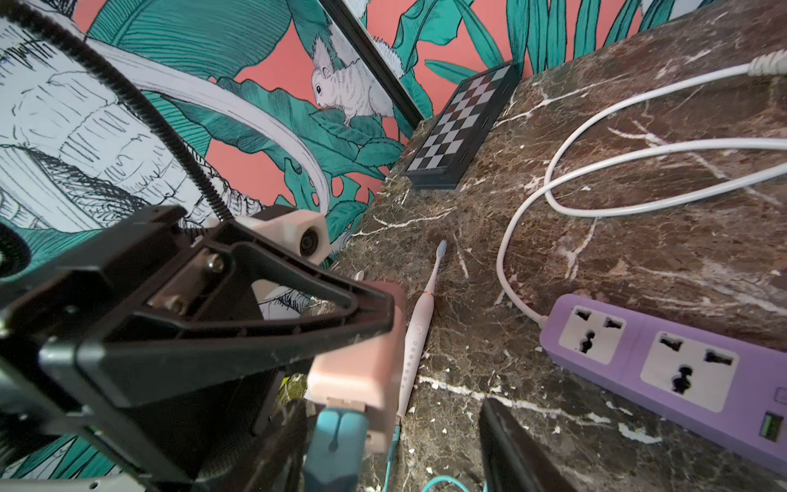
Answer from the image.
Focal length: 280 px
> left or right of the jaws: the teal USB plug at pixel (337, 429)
left
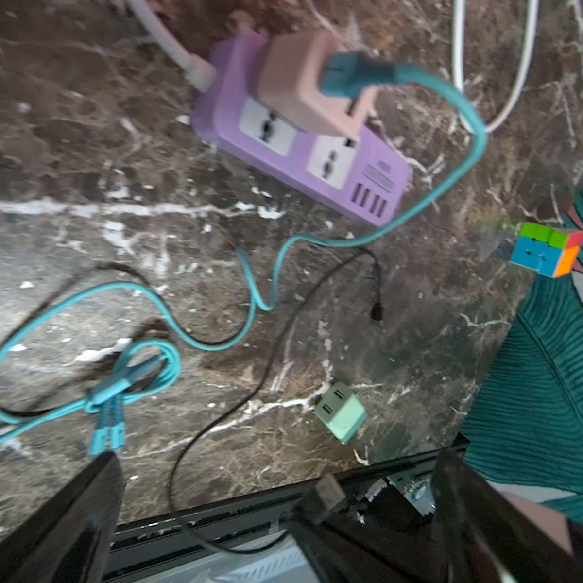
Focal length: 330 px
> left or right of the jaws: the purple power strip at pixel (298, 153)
right
